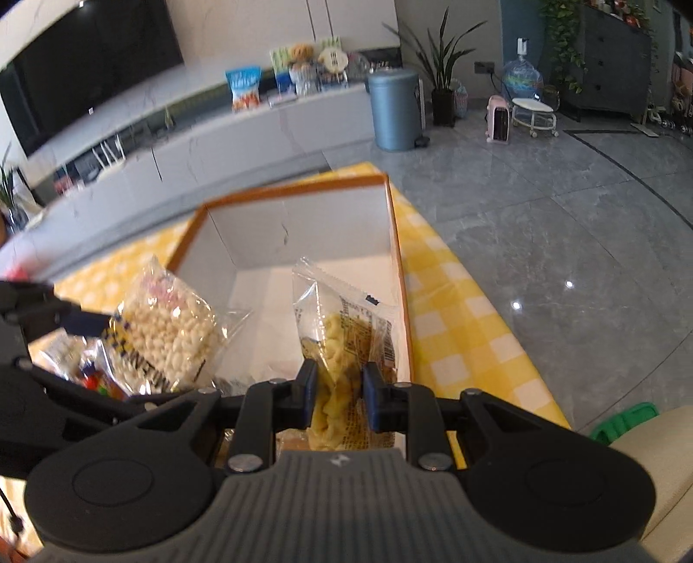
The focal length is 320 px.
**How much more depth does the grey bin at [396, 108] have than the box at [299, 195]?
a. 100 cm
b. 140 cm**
a.

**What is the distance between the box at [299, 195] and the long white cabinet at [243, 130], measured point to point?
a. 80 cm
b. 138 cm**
b.

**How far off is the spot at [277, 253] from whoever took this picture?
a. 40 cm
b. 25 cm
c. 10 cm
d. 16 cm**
a.

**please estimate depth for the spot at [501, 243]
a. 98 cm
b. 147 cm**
a.

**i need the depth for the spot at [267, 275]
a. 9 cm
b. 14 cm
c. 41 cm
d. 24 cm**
c.

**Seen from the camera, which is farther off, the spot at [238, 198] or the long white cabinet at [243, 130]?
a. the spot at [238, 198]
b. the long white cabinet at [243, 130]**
b.

